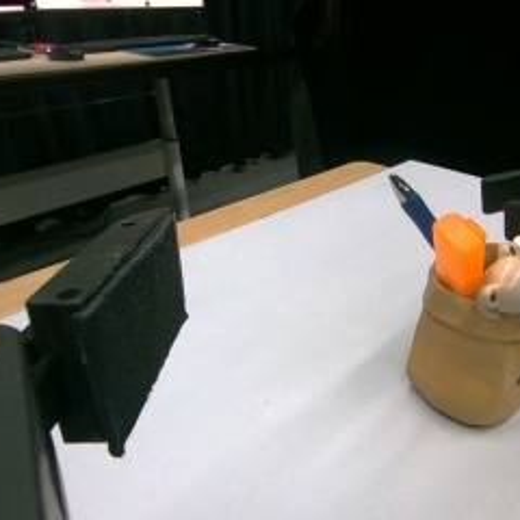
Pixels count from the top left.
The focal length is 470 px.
The camera is separated from the blue pen seen at (417, 211) by 26.1cm.
The longest side of the orange marker seen at (460, 235) is approximately 4.0cm.
A grasp on the orange marker seen at (460, 235) requires a jaw opening of about 2.3cm.
From the lens, the small tan pouch-like cup seen at (477, 354) is about 24.4cm away.
